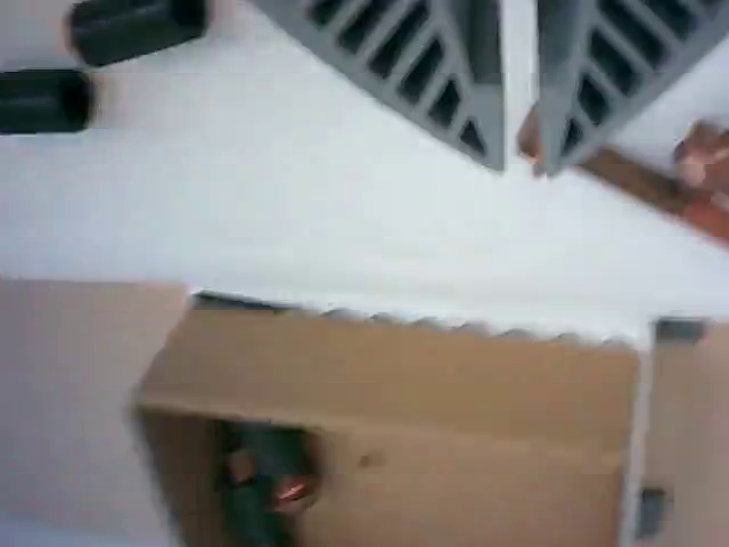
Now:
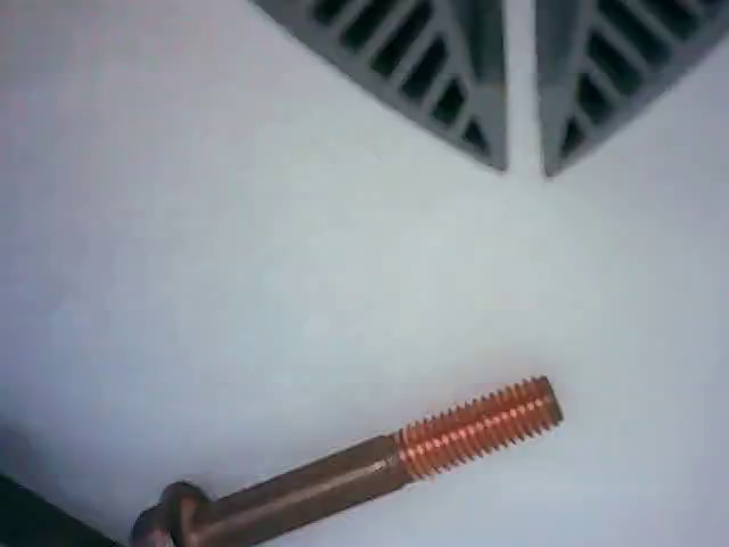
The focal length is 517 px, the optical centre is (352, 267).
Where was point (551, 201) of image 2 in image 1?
[697, 77]
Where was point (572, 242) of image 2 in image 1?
[710, 96]
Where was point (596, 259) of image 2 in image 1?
[723, 104]
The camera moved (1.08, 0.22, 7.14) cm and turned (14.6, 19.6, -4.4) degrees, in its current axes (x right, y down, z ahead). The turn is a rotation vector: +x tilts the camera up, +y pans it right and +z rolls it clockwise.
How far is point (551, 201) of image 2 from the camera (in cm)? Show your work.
Match in image 1: (697, 77)
Lens distortion: small
With the camera's turn undone = (697, 77) rotated by (-14.6, -19.6, 4.4) degrees = (478, 249)
Shift in x = 478 - 551 = -73 px
Pixels from centre = 478 - 352 = 126 px
Depth = (focal length · move right - pixels from centre · move ahead) / shift = (517 · 1.08 - 126 · 7.14) / (-73) = (558.36 - 899.64) / (-73) = -341.28 / (-73) = 4.7 cm
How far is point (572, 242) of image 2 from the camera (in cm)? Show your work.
Match in image 1: (710, 96)
Lens distortion: small
With the camera's turn undone = (710, 96) rotated by (-14.6, -19.6, 4.4) degrees = (488, 265)
Shift in x = 488 - 572 = -84 px
Pixels from centre = 488 - 352 = 136 px
Depth = (focal length · move right - pixels from centre · move ahead) / shift = (517 · 1.08 - 136 · 7.14) / (-84) = (558.36 - 971.04) / (-84) = -412.68 / (-84) = 4.9 cm
